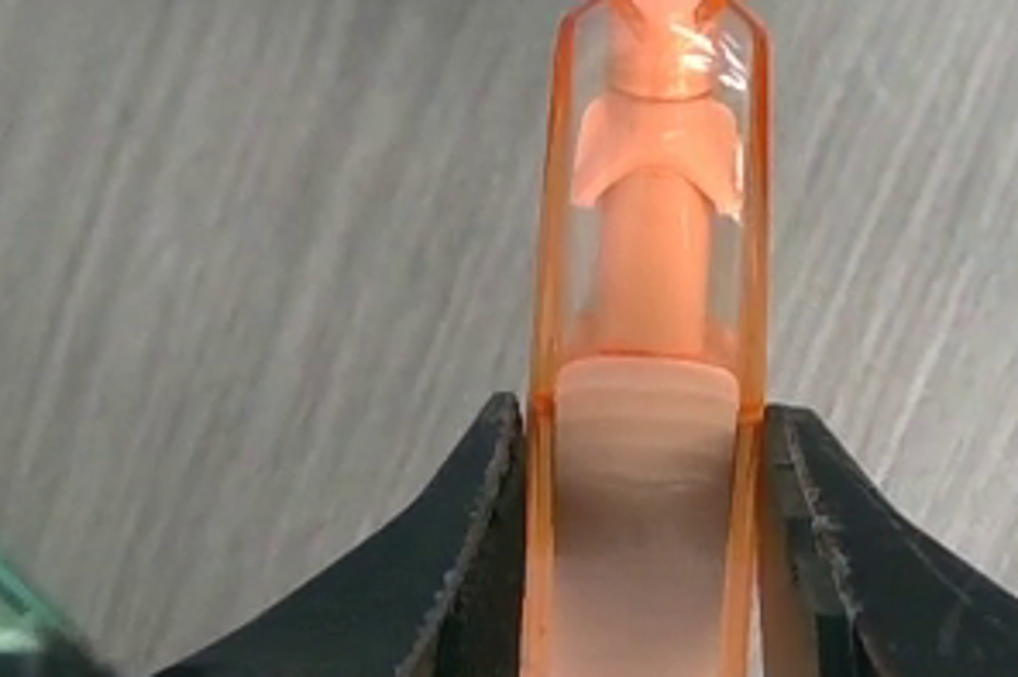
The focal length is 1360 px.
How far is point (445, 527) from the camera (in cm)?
10.5
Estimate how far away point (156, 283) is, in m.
0.270
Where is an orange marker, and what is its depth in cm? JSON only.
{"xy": [651, 314], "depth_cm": 13.4}
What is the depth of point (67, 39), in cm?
26.1
